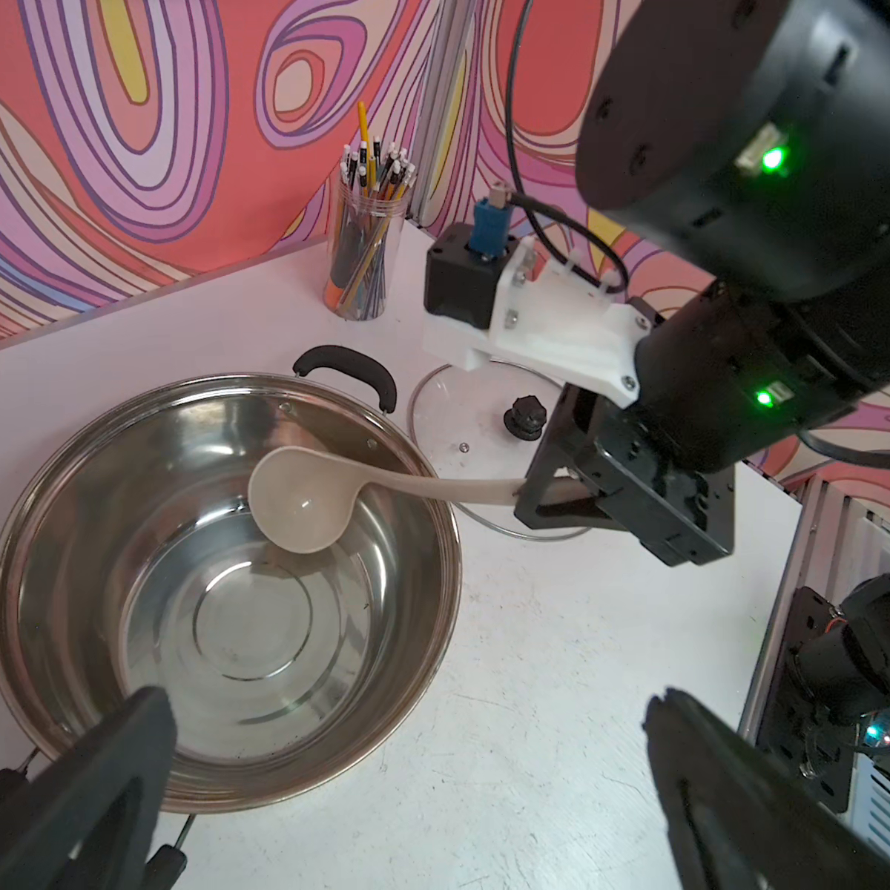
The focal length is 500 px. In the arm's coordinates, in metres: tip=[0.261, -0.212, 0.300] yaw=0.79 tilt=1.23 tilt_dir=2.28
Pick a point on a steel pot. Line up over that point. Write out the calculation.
Steel pot: pixel (66, 555)
Going straight down, the gripper lands at: (305, 870)
Offset right in the image ≈ -0.168 m
Offset up in the image ≈ 0.131 m
Image right, in the arm's axes = (cos(yaw), sin(yaw)) = (cos(0.79), sin(0.79)) = (0.704, 0.710)
Image up, in the arm's axes = (-sin(yaw), cos(yaw)) = (-0.710, 0.704)
Move = offset right * image right + offset up * image up = -0.168 * (0.704, 0.710) + 0.131 * (-0.710, 0.704) = (-0.211, -0.027) m
New position = tip + move = (0.261, -0.212) + (-0.211, -0.027) = (0.050, -0.239) m
Distance to move = sqrt((-0.211)^2 + (-0.027)^2) = 0.213 m
Already lined up (within 0.02 m)? 0.213 >= 0.02, so no
